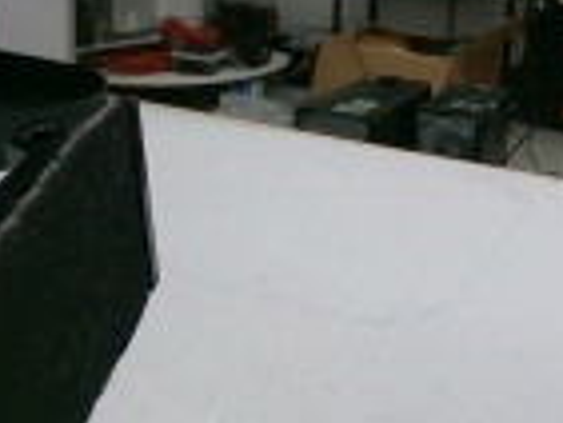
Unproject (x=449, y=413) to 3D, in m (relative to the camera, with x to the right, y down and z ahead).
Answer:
(0.053, 0.063, 0.274)

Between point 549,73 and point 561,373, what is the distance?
2.601m

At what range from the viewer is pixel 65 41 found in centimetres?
262.5

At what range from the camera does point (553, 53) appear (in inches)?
106.40

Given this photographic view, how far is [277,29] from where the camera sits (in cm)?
359.2

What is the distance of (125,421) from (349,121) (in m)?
1.481

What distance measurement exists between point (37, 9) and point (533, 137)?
151.7cm

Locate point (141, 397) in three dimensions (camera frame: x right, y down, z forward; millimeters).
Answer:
(-42, 56, 285)

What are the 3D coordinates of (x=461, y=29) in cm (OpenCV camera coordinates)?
(70.4, -71.0, 329.0)

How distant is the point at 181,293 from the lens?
1.147 feet

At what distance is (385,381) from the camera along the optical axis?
0.953 ft

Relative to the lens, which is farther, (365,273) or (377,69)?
(377,69)

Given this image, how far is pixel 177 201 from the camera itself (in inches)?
17.35

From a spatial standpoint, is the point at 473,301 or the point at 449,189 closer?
the point at 473,301

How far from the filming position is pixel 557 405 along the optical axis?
0.905ft

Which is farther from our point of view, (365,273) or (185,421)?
(365,273)

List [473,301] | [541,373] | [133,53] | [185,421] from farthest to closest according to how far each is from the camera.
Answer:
[133,53] → [473,301] → [541,373] → [185,421]

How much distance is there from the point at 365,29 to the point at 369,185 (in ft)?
9.897

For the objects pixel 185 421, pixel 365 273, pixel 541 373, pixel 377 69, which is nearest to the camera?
pixel 185 421

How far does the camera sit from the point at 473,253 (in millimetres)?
384

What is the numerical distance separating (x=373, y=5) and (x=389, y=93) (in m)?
1.705

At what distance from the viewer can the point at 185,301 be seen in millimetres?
345

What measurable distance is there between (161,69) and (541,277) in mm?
2816
